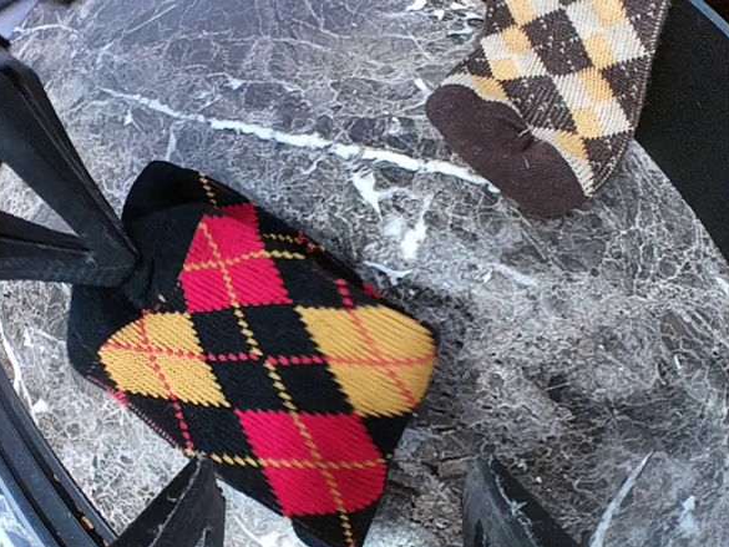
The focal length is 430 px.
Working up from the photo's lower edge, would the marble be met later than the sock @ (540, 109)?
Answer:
No
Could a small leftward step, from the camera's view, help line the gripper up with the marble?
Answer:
No
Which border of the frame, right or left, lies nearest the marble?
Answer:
Right
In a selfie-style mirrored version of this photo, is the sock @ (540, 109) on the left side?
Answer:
Yes
